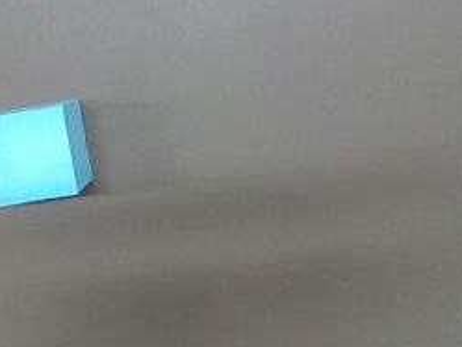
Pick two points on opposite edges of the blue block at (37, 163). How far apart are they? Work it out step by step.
True size ~ 6.2 cm
Endpoints: (27, 108), (44, 199)
Size in the image = sqrt((44 - 27)**2 + (199 - 108)**2) = 93 px
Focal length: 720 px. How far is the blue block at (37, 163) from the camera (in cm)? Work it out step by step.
Distance from the camera = focal length * true size / size in the image = 720 * 6.2 / 93 = 48.0 cm
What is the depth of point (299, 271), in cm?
54.4
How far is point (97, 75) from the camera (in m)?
0.533
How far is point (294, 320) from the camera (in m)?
0.549
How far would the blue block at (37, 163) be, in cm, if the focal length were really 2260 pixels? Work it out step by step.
Distance from the camera = focal length * true size / size in the image = 2260 * 6.2 / 93 = 150.7 cm
